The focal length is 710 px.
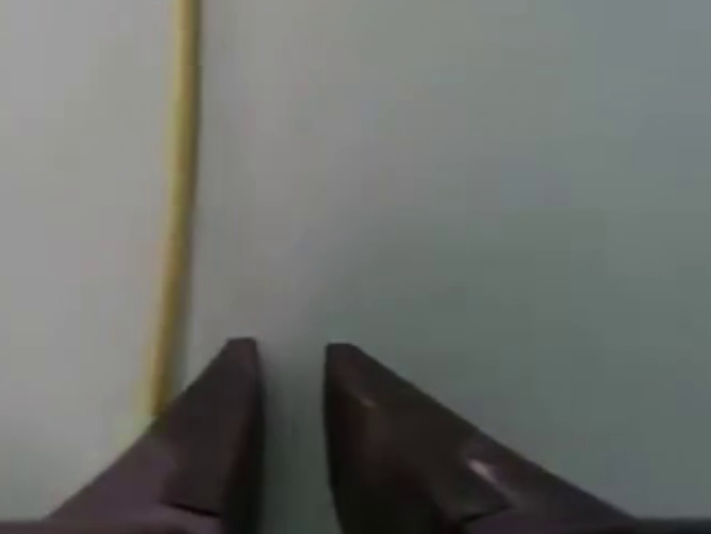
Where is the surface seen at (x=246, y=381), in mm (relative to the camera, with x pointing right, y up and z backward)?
(-14, -15, -89)

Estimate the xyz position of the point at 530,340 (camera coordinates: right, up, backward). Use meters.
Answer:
(0.026, -0.011, -0.114)

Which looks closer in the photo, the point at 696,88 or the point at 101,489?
the point at 101,489

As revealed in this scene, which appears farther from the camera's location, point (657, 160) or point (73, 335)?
point (657, 160)

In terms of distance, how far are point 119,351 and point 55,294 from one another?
0.044 ft

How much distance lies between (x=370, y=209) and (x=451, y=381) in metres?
0.029

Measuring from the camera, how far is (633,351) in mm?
117

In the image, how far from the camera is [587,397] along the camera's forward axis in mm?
114

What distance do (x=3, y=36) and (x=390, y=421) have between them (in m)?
0.090

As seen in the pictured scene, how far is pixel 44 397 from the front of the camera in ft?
0.329

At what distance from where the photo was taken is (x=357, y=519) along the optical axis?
89 millimetres

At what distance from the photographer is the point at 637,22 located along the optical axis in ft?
0.433

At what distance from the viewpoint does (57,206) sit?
4.21 inches

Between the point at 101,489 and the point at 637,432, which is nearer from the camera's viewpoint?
the point at 101,489

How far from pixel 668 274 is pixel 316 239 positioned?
5.5cm

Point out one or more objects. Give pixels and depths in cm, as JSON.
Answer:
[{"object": "thin stem", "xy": [176, 117], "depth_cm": 11.2}]

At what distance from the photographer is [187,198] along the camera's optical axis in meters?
0.110

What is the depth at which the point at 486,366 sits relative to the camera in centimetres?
11.2
